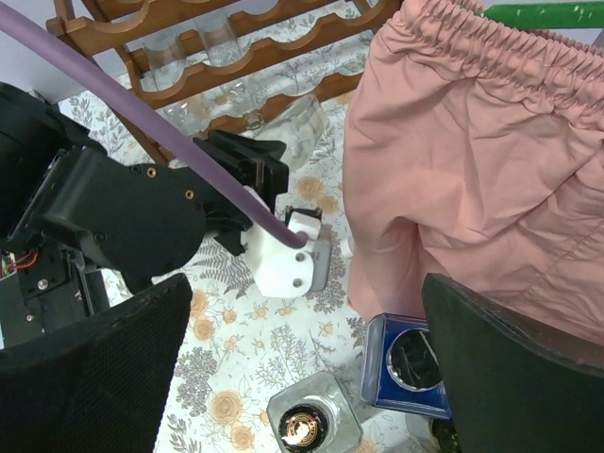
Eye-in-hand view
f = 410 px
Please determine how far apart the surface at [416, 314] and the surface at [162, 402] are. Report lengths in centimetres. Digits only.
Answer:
34
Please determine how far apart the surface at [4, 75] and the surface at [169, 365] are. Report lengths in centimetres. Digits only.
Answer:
83
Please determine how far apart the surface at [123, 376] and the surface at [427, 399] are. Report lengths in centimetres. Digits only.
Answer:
21
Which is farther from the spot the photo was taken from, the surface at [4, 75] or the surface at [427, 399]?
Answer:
surface at [4, 75]
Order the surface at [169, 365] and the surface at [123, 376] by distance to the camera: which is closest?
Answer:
surface at [123, 376]
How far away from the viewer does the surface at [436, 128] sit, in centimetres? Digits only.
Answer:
27
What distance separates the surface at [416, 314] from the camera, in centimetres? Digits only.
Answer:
42
